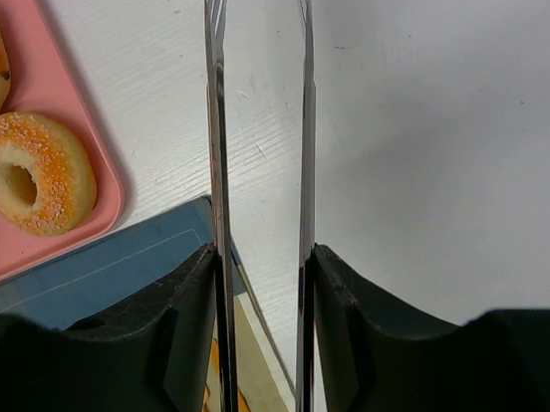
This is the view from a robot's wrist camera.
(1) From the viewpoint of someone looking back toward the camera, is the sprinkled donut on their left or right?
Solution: Right.
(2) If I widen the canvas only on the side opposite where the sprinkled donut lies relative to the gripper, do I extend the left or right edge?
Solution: Right.
